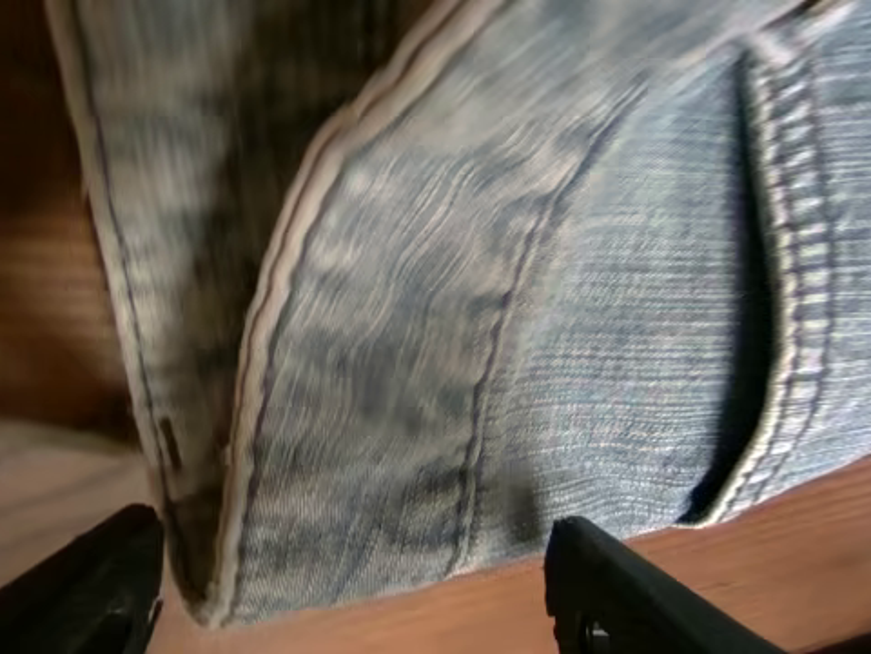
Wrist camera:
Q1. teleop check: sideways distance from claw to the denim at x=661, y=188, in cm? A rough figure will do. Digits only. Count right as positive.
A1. 5

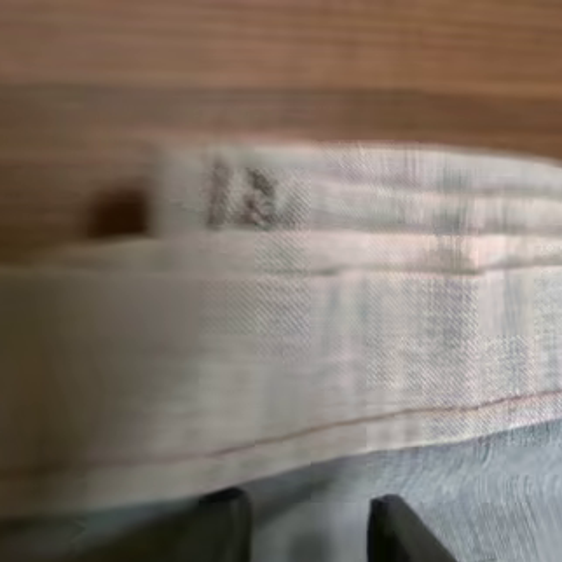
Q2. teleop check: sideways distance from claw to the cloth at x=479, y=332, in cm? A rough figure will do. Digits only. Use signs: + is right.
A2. 5

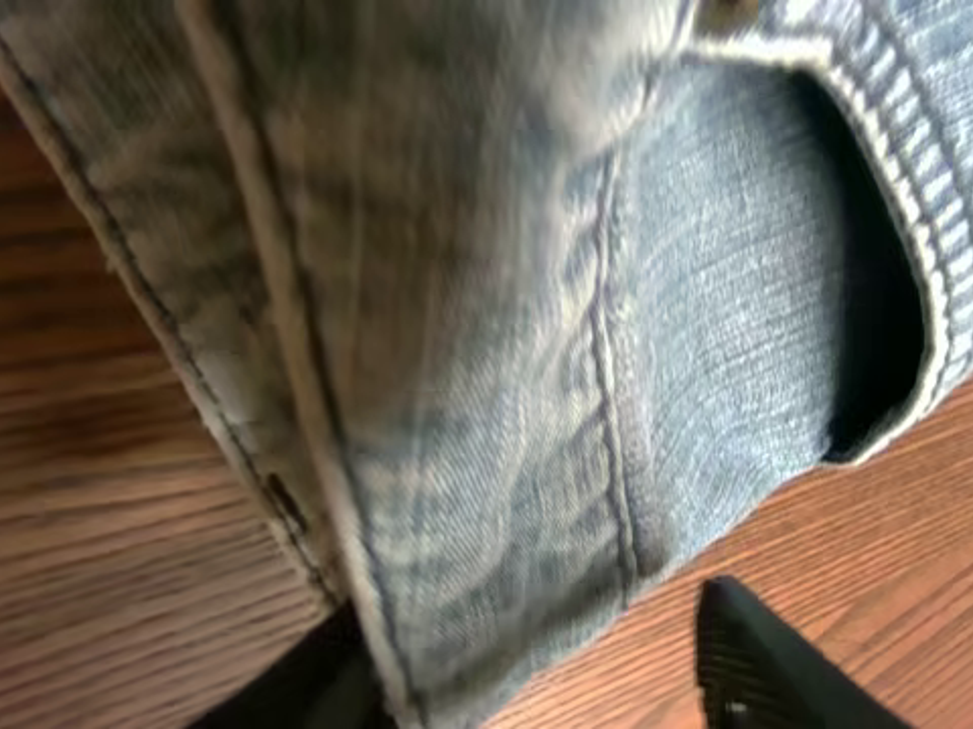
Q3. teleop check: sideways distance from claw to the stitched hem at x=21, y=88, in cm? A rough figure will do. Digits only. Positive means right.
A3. -7

